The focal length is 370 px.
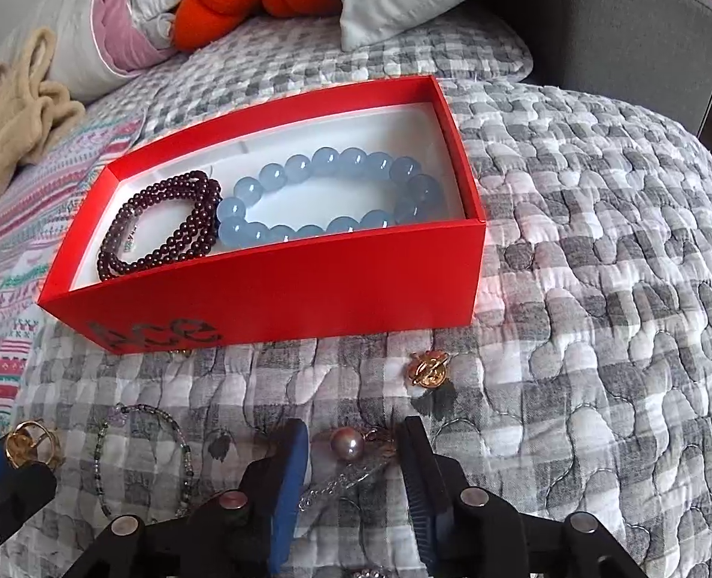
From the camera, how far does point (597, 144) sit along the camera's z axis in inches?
7.07

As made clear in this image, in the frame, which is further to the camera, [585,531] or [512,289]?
[512,289]

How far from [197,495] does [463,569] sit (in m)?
0.106

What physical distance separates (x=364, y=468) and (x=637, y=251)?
0.157 meters

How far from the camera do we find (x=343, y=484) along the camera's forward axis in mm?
112

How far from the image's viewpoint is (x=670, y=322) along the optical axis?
0.382ft

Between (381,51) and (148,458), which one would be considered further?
(381,51)

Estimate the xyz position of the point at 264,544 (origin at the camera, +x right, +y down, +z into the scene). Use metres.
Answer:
(-0.019, 0.052, 0.060)

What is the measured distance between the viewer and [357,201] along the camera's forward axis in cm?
13.1

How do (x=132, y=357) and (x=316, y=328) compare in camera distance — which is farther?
(x=132, y=357)

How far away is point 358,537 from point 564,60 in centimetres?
36.7

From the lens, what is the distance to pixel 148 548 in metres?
0.055

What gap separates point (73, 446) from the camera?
137mm

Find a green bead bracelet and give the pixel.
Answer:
[145, 458]

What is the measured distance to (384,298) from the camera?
0.394ft

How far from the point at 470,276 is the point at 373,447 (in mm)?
66

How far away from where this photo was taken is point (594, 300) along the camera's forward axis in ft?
0.430

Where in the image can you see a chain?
(348,443)

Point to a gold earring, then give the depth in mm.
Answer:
(427, 370), 129 mm

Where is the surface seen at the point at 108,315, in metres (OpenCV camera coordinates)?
(-0.104, 0.008, 0.128)
